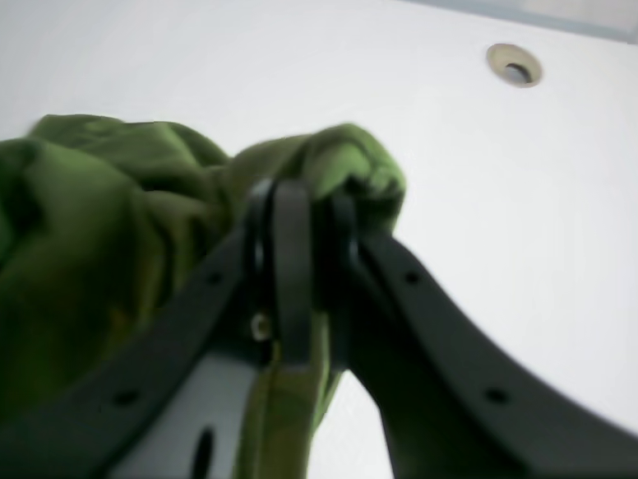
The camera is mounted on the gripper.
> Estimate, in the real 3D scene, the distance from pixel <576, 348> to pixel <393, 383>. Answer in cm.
34.3
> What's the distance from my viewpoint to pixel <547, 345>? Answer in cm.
35.4
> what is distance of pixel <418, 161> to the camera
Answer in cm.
41.3
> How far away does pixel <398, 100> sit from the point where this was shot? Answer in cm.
44.4
